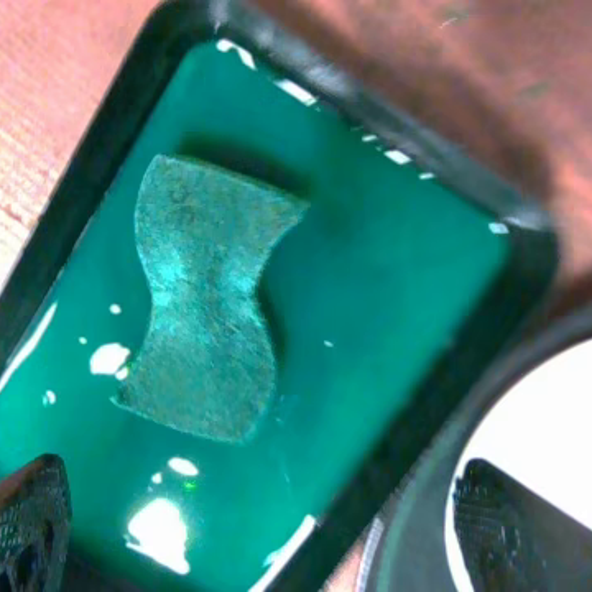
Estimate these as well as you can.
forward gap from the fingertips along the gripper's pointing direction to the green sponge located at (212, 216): 13.9 cm.
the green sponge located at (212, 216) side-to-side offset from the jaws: 1.9 cm left.
